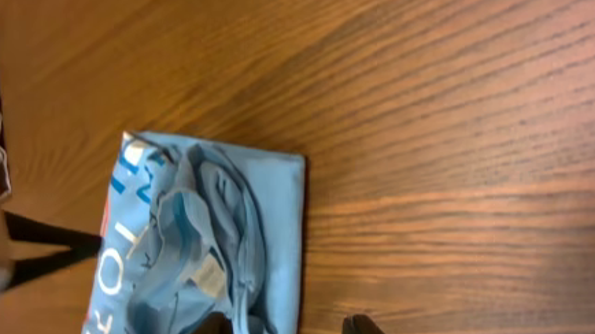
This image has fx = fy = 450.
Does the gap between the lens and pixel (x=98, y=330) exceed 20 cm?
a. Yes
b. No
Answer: a
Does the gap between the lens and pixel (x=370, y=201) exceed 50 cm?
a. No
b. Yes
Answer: a
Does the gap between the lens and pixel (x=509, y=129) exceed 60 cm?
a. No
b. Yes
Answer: a
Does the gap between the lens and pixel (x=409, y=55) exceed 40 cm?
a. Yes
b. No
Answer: b
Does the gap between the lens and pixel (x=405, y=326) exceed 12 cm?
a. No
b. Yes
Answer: b
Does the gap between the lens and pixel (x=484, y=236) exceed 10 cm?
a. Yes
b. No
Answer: a
